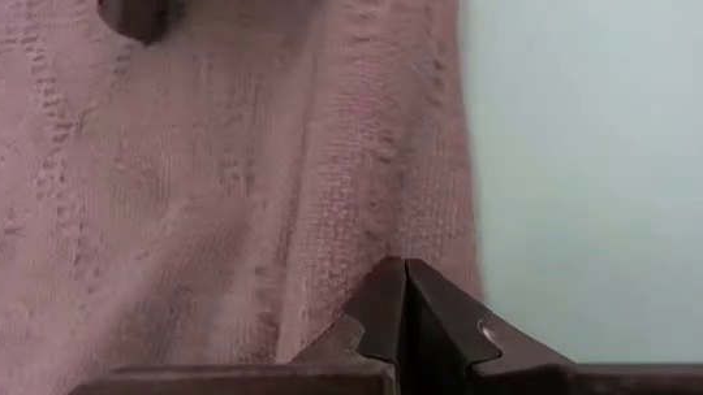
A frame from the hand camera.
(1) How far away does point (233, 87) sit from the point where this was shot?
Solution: 14.3 cm.
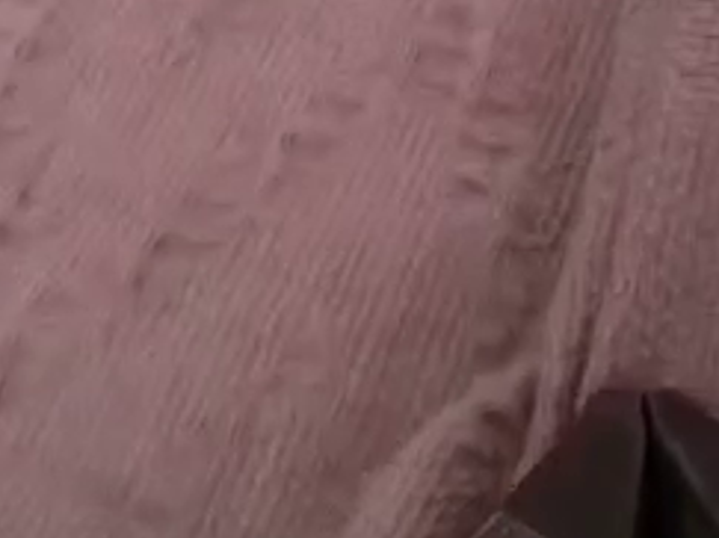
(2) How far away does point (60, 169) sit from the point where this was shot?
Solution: 14.0 cm.
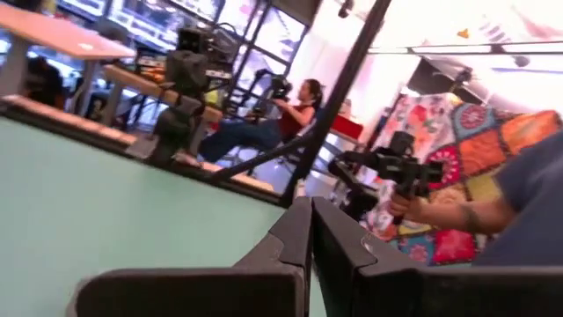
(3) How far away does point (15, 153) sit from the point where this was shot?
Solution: 52.5 cm.
